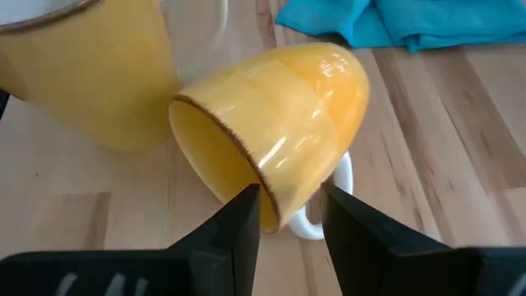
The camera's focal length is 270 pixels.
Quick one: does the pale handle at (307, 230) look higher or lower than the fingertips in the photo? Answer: Lower
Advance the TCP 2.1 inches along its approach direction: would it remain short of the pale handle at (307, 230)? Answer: Nope
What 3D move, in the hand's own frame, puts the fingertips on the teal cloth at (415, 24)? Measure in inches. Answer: Right by 5 inches, up by 3 inches, forward by 7 inches
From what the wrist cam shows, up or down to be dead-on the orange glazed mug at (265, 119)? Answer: Up
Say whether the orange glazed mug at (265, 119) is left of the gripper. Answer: Yep
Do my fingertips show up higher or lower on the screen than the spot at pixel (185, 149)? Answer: Lower
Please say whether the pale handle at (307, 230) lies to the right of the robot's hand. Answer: Yep
